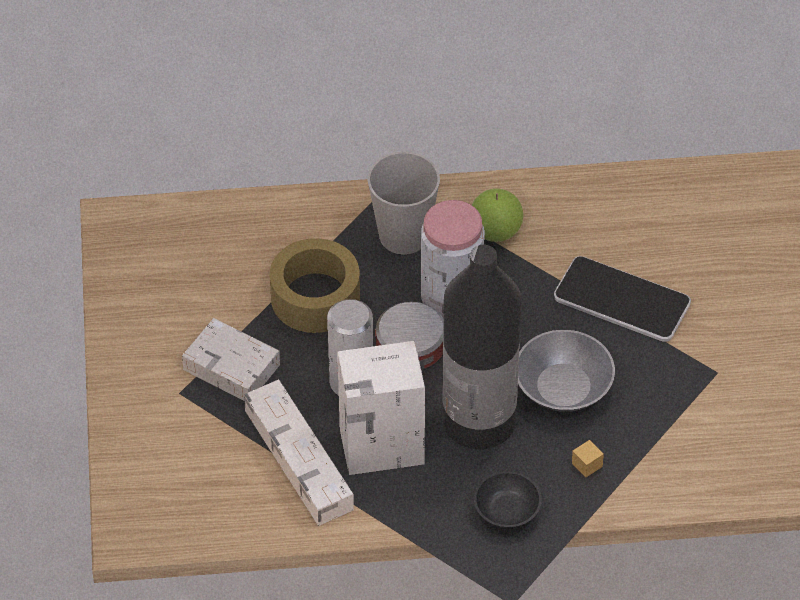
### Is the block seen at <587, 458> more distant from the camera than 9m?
No.

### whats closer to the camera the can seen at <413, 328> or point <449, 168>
The can seen at <413, 328>, I think.

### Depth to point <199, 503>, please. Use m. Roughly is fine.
It's roughly 3.8m from the lens.

